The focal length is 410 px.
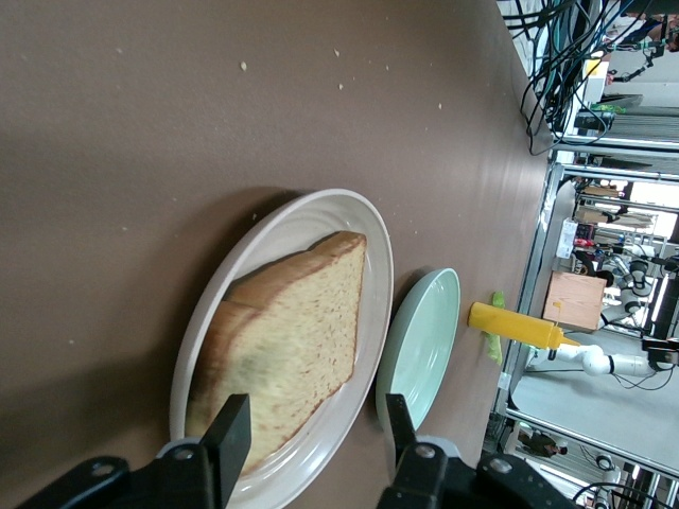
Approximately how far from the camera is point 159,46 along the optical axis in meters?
0.150

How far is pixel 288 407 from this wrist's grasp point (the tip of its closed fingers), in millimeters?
85

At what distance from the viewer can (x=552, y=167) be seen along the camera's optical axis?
69.72 inches

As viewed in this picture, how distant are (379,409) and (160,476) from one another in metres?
0.331

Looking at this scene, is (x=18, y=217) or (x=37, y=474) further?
(x=37, y=474)

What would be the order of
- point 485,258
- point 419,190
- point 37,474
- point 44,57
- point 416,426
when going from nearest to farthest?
point 44,57
point 37,474
point 419,190
point 416,426
point 485,258

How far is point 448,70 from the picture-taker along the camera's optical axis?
0.400 m

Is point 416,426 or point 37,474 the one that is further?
point 416,426

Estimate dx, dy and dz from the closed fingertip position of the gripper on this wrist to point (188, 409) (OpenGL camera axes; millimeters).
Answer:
(-57, -4, -14)

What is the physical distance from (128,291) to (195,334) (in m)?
0.032

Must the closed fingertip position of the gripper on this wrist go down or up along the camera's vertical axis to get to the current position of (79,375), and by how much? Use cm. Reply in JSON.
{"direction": "up", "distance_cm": 1.9}

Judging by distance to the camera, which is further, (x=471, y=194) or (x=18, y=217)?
(x=471, y=194)

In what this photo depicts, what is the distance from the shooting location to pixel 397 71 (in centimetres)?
31.3

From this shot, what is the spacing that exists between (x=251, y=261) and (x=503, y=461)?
146mm

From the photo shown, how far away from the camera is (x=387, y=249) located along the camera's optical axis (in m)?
0.304

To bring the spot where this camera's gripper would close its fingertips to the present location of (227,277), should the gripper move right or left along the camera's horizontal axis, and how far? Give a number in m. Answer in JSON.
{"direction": "left", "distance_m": 0.037}

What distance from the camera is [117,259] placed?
0.155 m

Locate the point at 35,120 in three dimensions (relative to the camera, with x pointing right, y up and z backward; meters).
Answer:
(-0.093, 0.042, -0.123)

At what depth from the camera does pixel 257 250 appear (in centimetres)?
21.0

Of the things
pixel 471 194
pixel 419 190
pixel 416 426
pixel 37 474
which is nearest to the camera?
pixel 37 474

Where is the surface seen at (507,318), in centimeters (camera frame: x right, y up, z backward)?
(29.4, -10.7, -73.2)

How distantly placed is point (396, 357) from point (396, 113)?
21.7cm

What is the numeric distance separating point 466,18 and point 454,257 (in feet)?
0.957

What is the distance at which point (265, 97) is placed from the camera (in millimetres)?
201

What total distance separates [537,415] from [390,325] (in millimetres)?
2172

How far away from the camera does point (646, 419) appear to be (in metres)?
2.213

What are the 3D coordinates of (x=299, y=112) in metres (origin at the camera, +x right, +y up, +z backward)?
(-0.024, 0.081, -0.226)
